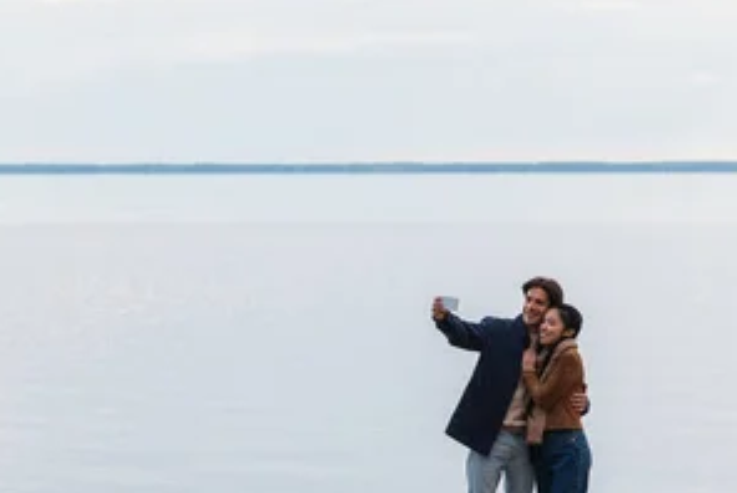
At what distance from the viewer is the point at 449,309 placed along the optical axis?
17422 millimetres

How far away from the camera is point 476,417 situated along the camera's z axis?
1830cm

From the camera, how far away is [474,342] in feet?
58.9

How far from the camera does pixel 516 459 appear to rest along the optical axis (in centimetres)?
1858

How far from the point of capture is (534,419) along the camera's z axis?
60.3 feet

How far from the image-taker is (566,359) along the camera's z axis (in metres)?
17.9

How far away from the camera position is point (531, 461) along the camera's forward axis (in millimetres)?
18755
